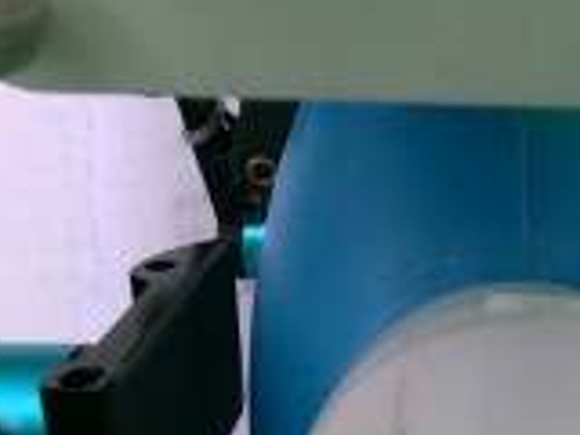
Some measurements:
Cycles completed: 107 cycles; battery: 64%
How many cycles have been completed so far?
107 cycles
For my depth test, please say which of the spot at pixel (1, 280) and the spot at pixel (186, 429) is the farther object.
spot at pixel (1, 280)
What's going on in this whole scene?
A pale green surface runs across the top of the view, above a large curved blue object with a rounded whitish area at its lower right. On the left are black parts with holes in them and shiny teal pieces, set against a pale, pinkish-white background. Everything is seen close up and looks rather blurry.
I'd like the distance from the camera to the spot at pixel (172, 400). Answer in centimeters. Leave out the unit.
9.1
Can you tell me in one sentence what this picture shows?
It is a blurry close-up of a smooth, curved blue object with a whitish rounded area, next to black bracket-like parts and beneath a pale green edge.
